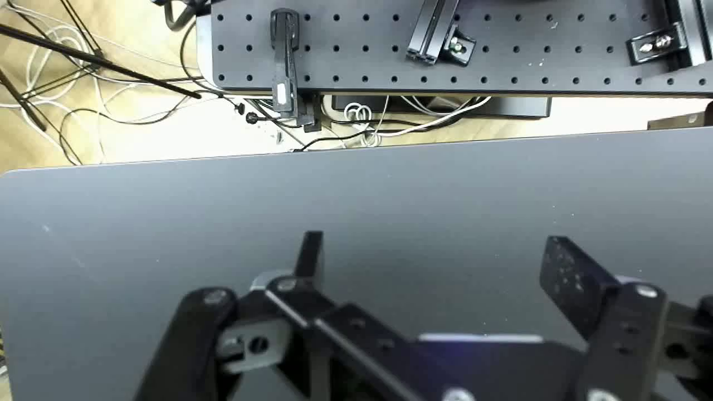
Could you check if the spot at pixel [422, 22] is closer to the camera than 20 cm?
no
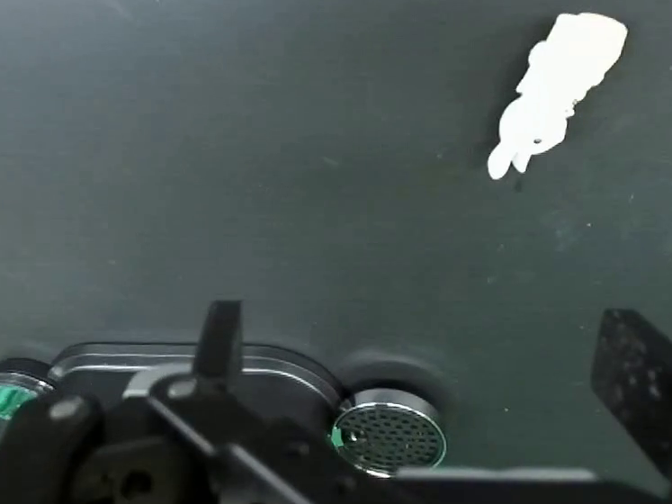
Could you check if the spot at pixel [409, 348] is closer to the camera than 20 cm?
no
